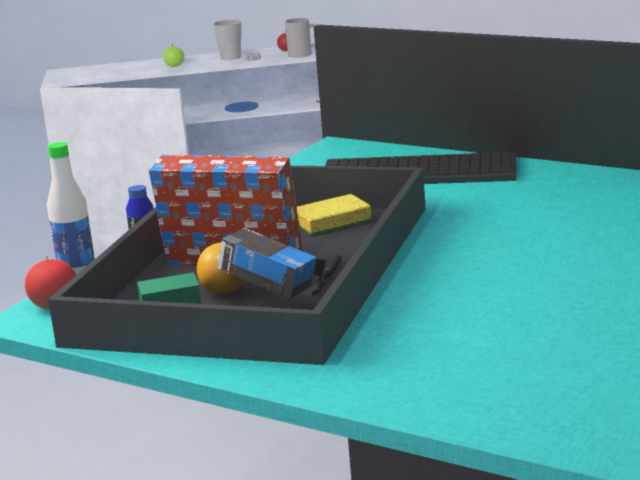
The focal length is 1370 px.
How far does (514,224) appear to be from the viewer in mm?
2251

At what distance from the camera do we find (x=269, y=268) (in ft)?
6.389

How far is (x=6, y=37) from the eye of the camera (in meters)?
6.662

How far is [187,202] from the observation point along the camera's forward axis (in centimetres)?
212.8

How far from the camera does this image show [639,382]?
67.23 inches

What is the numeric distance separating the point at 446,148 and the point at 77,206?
84.5cm

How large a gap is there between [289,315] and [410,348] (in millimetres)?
174

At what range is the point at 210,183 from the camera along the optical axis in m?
2.098

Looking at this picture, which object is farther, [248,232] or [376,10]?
[376,10]

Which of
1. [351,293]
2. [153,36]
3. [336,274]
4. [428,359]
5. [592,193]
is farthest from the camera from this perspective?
[153,36]

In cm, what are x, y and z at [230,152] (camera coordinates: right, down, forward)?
(-27.9, -27.2, 425.7)

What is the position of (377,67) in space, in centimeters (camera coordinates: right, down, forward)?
(11.3, -33.8, 267.6)

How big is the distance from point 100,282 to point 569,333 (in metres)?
0.696

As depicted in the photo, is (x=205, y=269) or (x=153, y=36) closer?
(x=205, y=269)

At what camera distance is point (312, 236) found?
89.05 inches

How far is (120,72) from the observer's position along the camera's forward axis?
13.373ft

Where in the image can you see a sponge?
(333, 215)

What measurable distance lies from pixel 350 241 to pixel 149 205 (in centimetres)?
33.5
